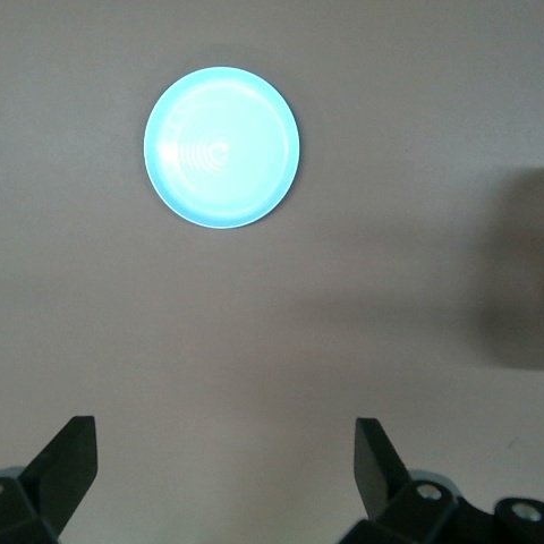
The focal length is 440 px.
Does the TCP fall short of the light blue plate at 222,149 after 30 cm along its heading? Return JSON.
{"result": true}

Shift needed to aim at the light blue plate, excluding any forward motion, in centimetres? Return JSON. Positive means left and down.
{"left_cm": 2.7, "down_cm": -18.4}

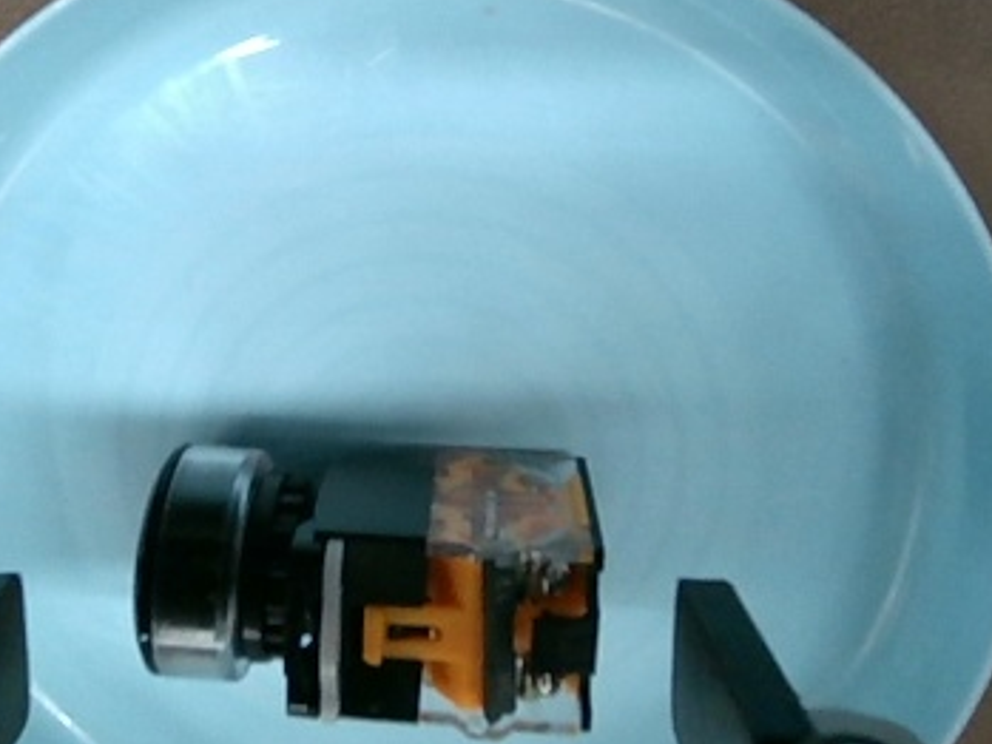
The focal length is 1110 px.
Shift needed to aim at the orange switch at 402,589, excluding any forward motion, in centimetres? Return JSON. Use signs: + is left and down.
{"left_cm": -0.8, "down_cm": -1.3}

